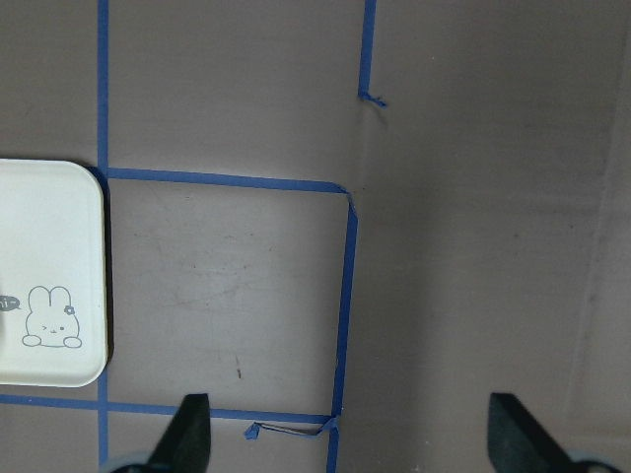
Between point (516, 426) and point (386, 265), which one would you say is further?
point (386, 265)

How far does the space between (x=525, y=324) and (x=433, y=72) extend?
262 mm

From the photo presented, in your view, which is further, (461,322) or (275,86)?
(461,322)

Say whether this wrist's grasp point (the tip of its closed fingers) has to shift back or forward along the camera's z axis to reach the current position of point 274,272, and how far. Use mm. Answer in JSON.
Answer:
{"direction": "forward", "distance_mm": 287}

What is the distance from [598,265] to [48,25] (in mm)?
564

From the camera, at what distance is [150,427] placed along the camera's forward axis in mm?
473

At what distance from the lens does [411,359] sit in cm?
46.2

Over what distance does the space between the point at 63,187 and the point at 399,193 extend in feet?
1.045

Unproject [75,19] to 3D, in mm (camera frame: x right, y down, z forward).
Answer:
(-218, -197, 410)

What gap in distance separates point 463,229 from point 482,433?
0.710ft

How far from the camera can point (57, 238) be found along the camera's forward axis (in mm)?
440

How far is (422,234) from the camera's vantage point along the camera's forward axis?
1.450 feet

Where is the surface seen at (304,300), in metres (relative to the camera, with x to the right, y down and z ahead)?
(-0.014, 0.061, 0.452)

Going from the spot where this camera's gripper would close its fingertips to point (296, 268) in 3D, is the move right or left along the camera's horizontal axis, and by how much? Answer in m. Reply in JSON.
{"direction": "left", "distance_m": 0.034}

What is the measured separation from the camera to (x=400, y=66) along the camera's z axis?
418 mm

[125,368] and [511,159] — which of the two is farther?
[125,368]

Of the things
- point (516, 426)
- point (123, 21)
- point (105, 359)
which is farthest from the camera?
point (105, 359)

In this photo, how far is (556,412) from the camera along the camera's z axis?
472mm

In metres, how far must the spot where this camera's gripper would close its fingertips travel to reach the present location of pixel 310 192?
0.294

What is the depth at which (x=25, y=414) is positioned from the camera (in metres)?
0.470

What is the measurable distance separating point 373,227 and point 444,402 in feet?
0.647

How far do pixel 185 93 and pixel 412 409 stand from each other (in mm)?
383

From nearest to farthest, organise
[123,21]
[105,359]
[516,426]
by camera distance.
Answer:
1. [516,426]
2. [123,21]
3. [105,359]

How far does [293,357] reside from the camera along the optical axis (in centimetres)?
46.2

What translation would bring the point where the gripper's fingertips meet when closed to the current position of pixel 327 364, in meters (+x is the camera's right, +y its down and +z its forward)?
(-0.002, 0.070, 0.303)

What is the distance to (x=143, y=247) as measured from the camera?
0.443 meters

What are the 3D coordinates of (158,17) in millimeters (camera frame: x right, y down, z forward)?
(-143, -199, 410)
